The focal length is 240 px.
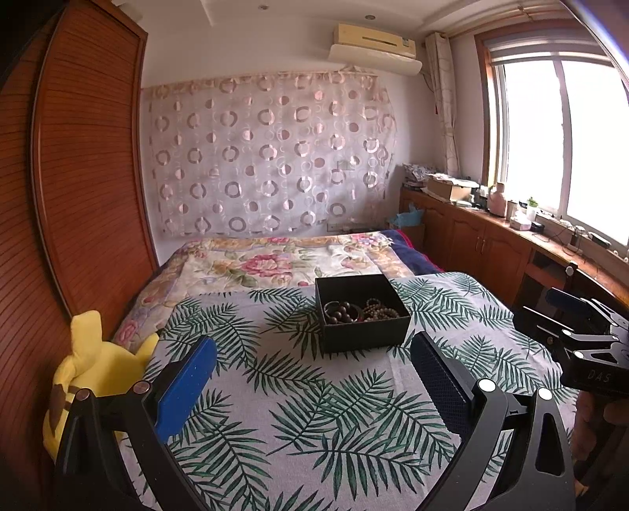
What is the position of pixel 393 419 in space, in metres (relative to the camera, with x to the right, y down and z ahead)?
(0.094, 0.180, 0.235)

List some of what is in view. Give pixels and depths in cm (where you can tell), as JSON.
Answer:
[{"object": "smaller brown bead string", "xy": [380, 311]}, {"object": "floral quilt", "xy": [275, 263], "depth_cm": 124.0}, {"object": "black open box", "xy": [362, 334], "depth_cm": 32.4}, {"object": "palm-leaf cloth", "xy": [299, 401], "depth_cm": 26.5}, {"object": "wooden counter", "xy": [511, 244], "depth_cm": 106.2}, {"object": "yellow plush toy", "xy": [94, 374]}]

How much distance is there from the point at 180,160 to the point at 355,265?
1.74 m

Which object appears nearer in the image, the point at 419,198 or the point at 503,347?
the point at 503,347

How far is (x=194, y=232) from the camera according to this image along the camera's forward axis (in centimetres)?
204.3

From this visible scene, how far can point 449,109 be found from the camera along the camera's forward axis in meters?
1.59

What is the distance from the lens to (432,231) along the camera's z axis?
72.31 inches

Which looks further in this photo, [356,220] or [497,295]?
[356,220]

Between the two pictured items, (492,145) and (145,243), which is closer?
(145,243)

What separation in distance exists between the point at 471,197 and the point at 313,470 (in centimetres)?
201.2

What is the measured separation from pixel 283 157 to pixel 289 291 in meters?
1.76

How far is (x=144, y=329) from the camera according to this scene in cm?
64.6

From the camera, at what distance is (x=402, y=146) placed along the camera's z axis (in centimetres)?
203.9

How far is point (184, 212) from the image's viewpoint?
194.2 cm

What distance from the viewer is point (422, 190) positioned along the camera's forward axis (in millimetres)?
1933

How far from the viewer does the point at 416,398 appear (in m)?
0.26

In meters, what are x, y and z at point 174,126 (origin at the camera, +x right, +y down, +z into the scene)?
(-1.221, -1.226, 1.585)

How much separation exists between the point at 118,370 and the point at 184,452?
39.4cm
